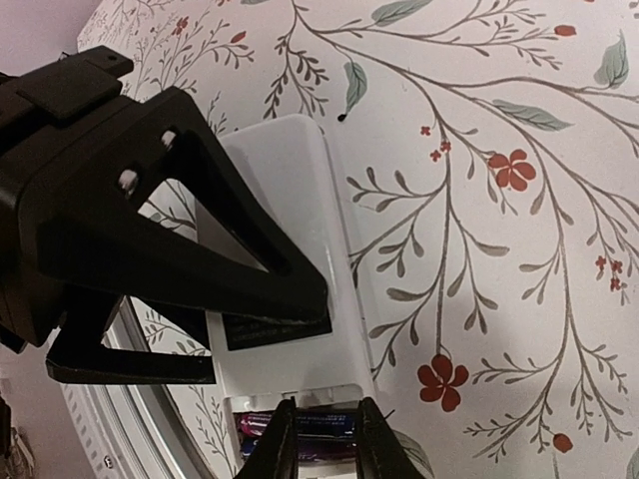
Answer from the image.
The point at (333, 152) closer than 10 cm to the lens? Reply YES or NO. NO
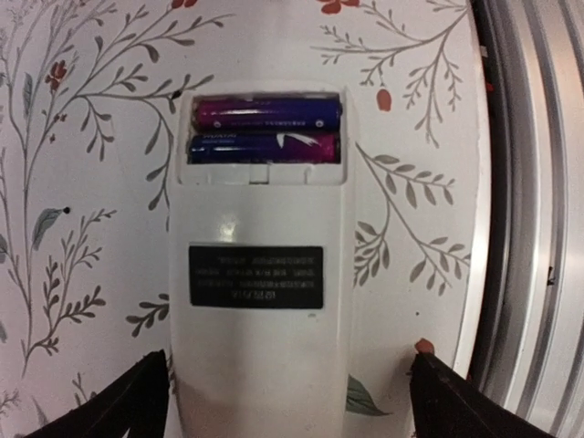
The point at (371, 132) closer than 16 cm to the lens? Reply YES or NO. YES
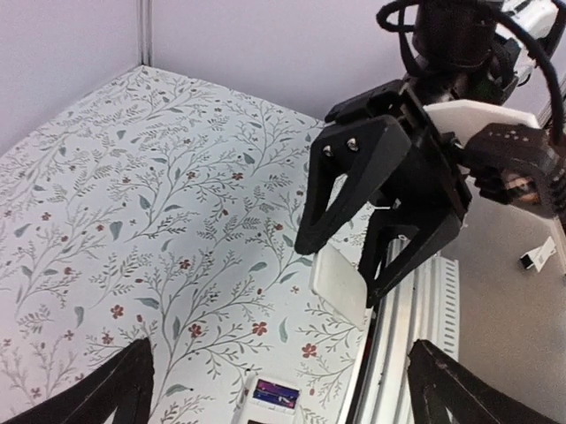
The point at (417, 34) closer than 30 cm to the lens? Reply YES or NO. YES
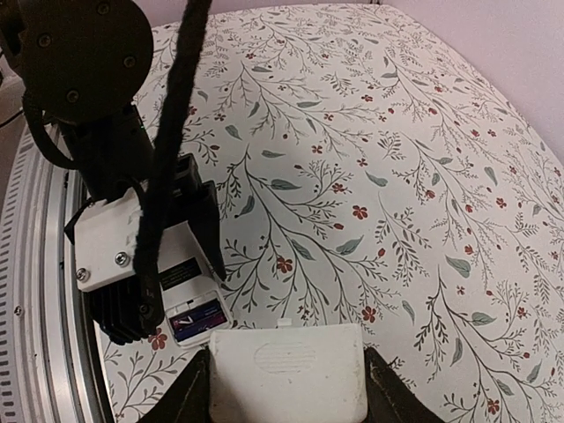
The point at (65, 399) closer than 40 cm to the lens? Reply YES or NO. YES
